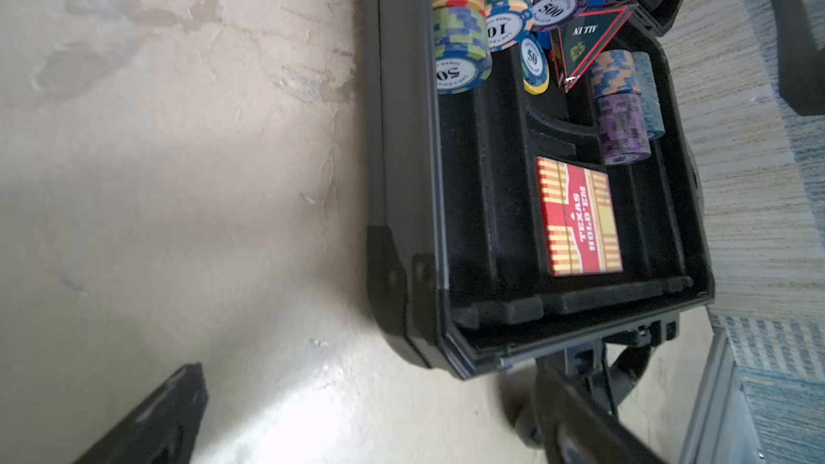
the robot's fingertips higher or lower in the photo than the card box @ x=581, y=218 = lower
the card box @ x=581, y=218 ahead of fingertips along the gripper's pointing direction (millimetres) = 127
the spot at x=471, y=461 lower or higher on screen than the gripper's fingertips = lower
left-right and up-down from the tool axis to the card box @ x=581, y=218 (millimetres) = right 136 / down 33
